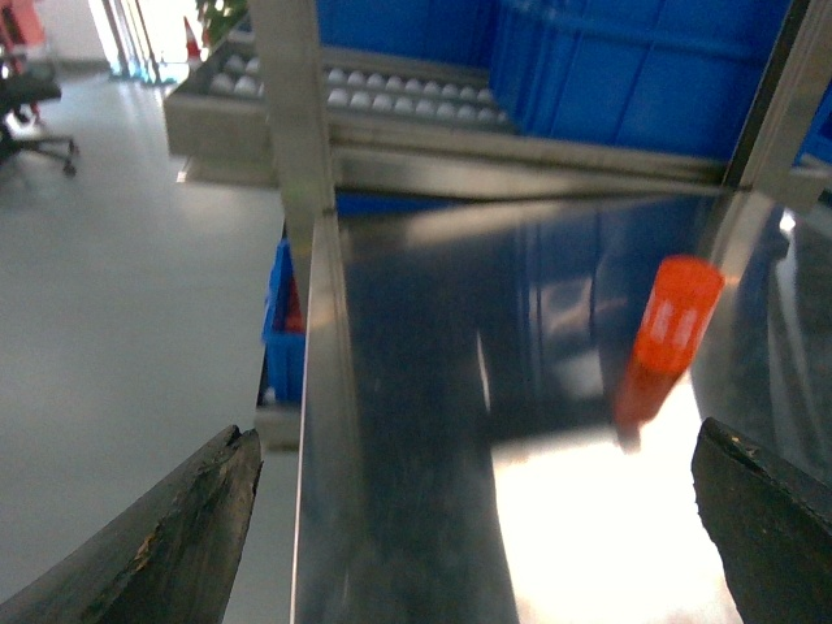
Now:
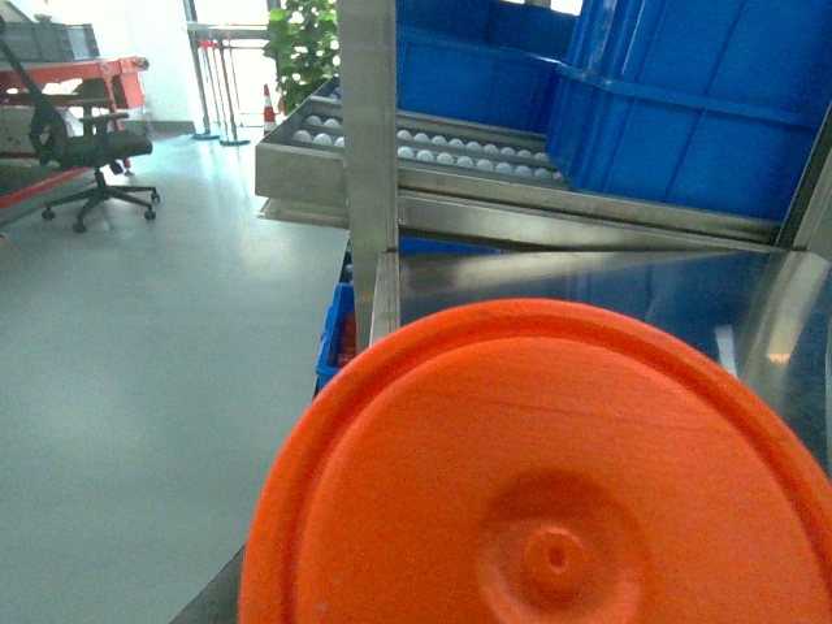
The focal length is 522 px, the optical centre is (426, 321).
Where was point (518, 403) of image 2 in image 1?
moved
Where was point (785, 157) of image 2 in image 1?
[733, 93]
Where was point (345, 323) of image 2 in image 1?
[289, 284]
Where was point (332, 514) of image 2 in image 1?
out of view
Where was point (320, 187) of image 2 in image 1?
[243, 144]
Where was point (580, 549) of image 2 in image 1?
out of view
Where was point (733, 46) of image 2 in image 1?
out of view
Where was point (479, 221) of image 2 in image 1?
[420, 174]
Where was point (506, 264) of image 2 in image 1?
[452, 221]
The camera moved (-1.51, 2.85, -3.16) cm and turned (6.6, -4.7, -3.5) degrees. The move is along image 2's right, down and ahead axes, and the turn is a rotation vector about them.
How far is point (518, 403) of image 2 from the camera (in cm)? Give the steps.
Match in image 1: it moved, so can't triangulate
Depth ~ 7.8 cm
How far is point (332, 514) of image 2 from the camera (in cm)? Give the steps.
Match in image 1: out of view, so can't triangulate
Depth ~ 7.4 cm
